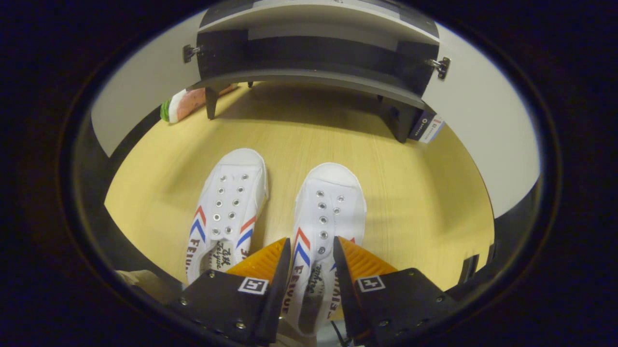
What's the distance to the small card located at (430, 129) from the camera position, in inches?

11.4 inches

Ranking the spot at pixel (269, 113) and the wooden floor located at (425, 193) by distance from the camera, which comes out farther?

the spot at pixel (269, 113)

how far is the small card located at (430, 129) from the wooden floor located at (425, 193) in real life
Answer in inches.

7.9 inches

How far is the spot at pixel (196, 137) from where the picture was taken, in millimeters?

265 millimeters

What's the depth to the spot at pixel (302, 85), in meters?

0.473 meters

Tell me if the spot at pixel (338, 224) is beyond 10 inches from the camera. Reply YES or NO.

NO

